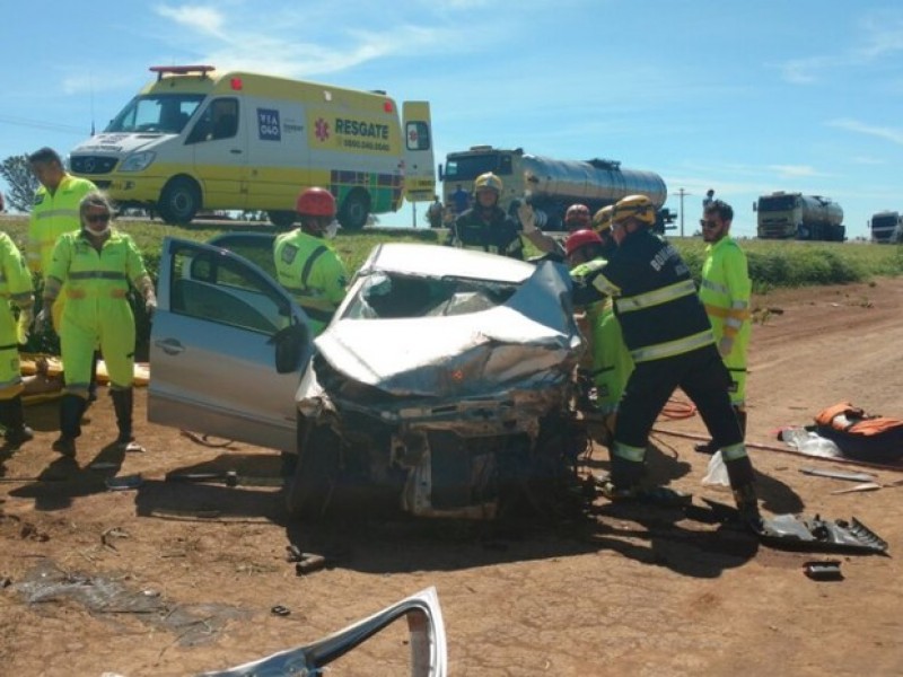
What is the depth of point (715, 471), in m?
7.664
